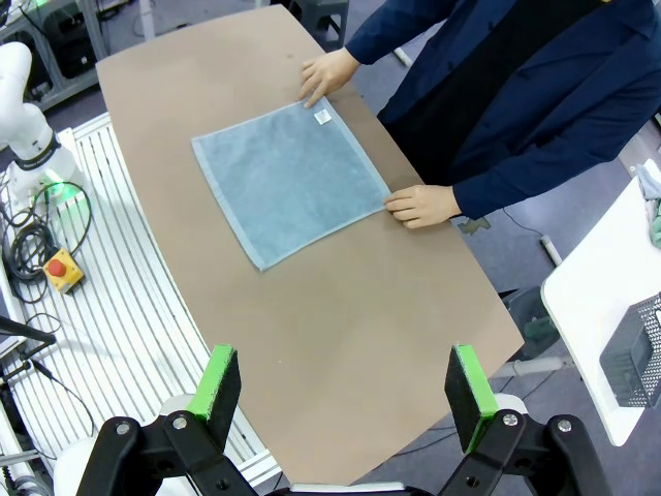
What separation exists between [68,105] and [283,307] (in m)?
2.10

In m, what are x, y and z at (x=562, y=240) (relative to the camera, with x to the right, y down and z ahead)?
(1.466, -0.106, 2.080)

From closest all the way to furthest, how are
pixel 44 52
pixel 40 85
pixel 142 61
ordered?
pixel 142 61
pixel 44 52
pixel 40 85

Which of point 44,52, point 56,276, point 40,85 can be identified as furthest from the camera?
point 40,85

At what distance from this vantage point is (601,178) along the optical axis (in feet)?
7.94

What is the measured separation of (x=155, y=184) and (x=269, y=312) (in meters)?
0.37

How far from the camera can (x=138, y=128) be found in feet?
2.49

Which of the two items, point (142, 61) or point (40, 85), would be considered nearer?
point (142, 61)

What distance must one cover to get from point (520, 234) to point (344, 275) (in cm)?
167.4

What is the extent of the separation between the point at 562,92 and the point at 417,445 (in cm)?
150.5

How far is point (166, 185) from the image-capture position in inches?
28.79

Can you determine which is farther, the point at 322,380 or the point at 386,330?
the point at 386,330

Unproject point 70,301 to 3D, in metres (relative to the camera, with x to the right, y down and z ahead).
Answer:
(-0.623, 0.106, 0.735)

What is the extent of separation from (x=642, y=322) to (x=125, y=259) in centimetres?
136.6

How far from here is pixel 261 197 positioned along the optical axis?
0.77 meters

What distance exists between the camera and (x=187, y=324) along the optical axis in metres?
0.79

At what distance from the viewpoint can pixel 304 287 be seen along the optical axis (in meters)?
0.72

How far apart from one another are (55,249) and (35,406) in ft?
1.27

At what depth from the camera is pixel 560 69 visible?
507 millimetres

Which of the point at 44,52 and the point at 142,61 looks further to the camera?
the point at 44,52

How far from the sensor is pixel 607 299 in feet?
2.97

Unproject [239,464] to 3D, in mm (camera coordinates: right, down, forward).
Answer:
(-202, 449, 708)

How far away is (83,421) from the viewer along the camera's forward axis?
65.7 cm
